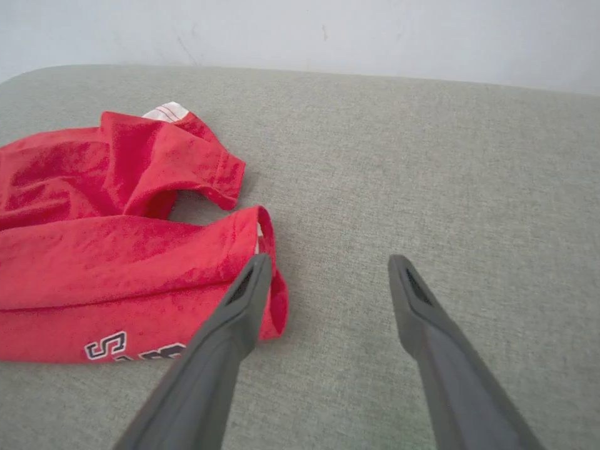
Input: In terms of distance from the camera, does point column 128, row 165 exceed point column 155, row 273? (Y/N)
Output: Y
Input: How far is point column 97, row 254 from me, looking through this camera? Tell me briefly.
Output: Maybe 0.181 m.
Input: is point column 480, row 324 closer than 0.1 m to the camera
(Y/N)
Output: N
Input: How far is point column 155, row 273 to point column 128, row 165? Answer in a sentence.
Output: They're about 0.099 m apart.
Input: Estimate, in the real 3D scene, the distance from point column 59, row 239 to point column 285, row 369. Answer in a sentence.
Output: It's about 0.150 m.
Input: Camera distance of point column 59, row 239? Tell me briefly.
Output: Depth: 0.187 m.
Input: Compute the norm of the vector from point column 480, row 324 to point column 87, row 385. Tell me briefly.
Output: About 0.203 m apart.
